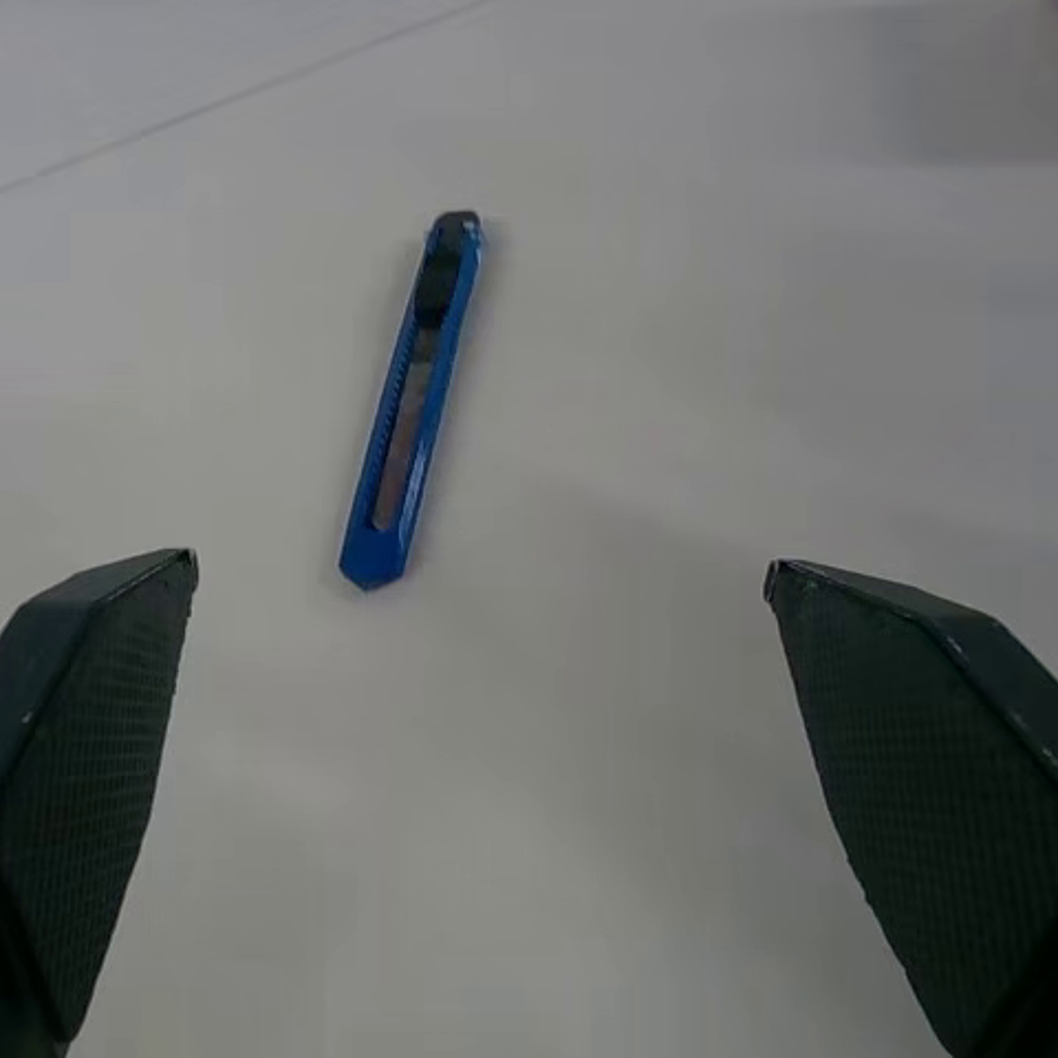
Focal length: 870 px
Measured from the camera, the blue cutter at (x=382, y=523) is 18.8 cm away.
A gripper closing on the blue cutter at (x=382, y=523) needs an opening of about 1.4 cm.
